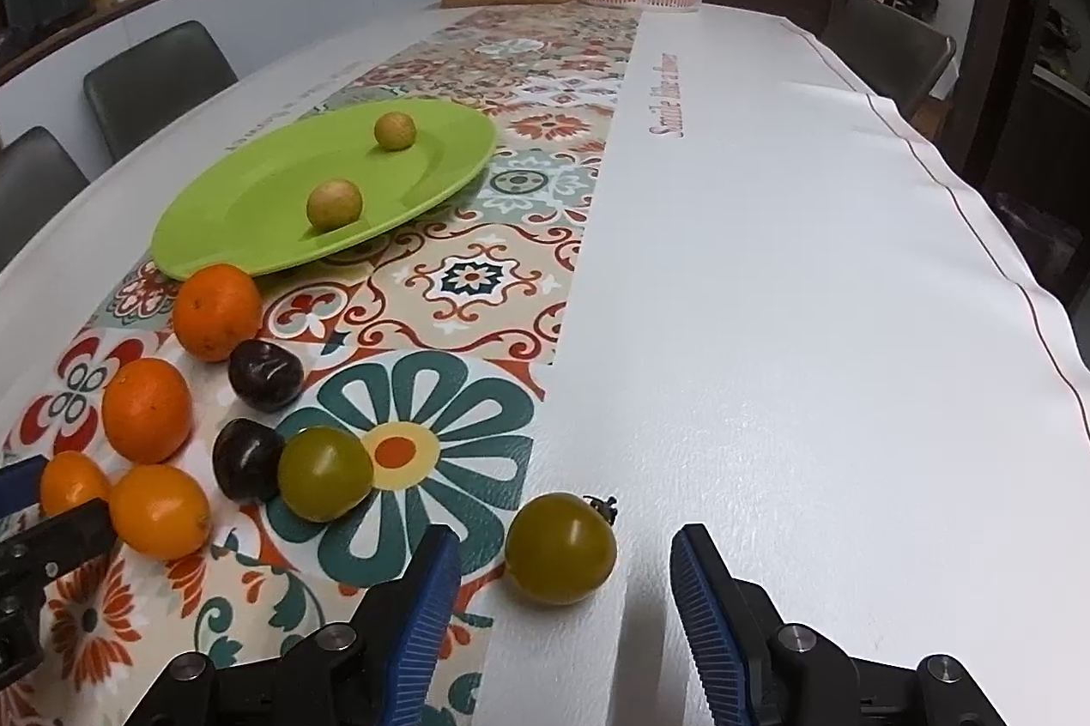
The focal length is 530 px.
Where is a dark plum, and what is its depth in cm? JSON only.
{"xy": [247, 457], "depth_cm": 13.6}
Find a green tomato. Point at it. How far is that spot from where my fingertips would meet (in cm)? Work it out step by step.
Where the fingertips would meet: at (570, 539), depth ~ 12.9 cm
Green tomato: at (560, 547), depth ~ 11.9 cm
Ahead = object depth - fingertip depth = 11.9 - 12.9 = -1.0 cm
Right of the fingertips ~ -0.2 cm
Down from the fingertips ~ -0.1 cm
Distance = sqrt(ahead**2 + right**2 + down**2) = sqrt((-1.0)**2 + (-0.2)**2 + (-0.1)**2) = 1.0 cm
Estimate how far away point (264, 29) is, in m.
1.034
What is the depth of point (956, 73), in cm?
116.2
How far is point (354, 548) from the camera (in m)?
0.140
